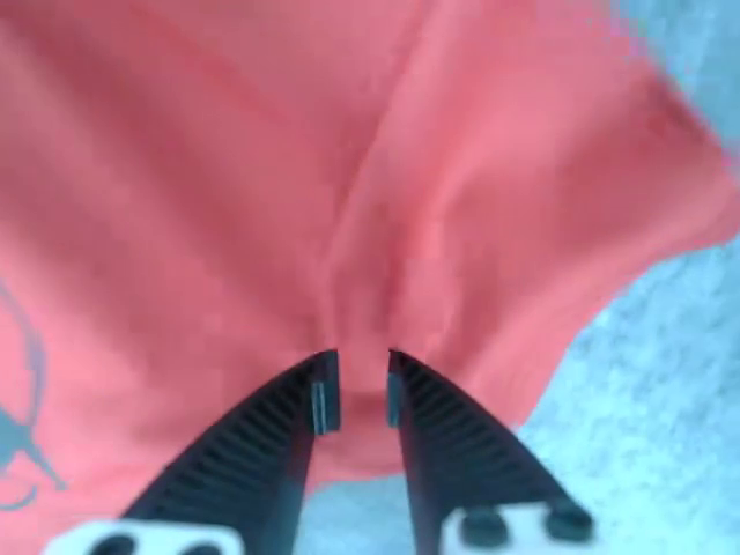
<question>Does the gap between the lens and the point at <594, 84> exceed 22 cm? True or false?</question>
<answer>false</answer>
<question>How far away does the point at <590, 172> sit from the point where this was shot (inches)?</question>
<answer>4.6 in, roughly.</answer>
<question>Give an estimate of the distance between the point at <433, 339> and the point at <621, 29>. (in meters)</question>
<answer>About 0.080 m apart.</answer>
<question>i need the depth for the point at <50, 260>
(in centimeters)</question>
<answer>Maybe 12.0 cm.</answer>
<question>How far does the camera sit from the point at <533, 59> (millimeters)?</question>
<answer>The depth is 110 mm.</answer>
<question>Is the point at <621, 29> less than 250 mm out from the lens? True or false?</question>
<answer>true</answer>
